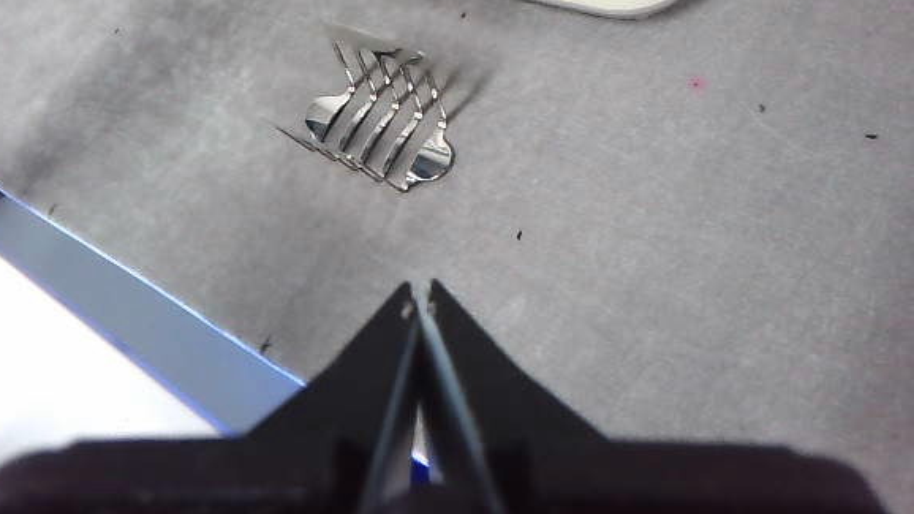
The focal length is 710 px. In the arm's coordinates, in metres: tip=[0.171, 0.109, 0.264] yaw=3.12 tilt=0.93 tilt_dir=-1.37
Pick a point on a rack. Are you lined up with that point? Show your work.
Rack: pixel (377, 120)
Spot straight below the gripper: (567, 494)
Offset right in the picture ≈ -0.103 m
Offset up in the picture ≈ 0.224 m
Picture right, in the arm's axes = (cos(yaw), sin(yaw)) = (cos(3.12), sin(3.12)) = (-1.000, 0.022)
Picture up, in the arm's axes = (-sin(yaw), cos(yaw)) = (-0.022, -1.000)
Move = offset right × picture right + offset up × picture up = -0.103 × (-1.000, 0.022) + 0.224 × (-0.022, -1.000) = (0.098, -0.226) m
Target = tip + move = (0.171, 0.109) + (0.098, -0.226) = (0.269, -0.117) m
Distance to move = √(0.098² + (-0.226)²) = 0.246 m
Lined up (within 0.02 m)? 0.246 ≥ 0.02, so no
